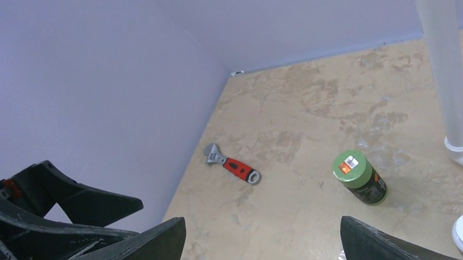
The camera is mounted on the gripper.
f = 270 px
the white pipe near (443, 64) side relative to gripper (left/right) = right
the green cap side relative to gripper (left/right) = right
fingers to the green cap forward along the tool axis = 18 centimeters
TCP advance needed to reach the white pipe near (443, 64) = 15 centimeters
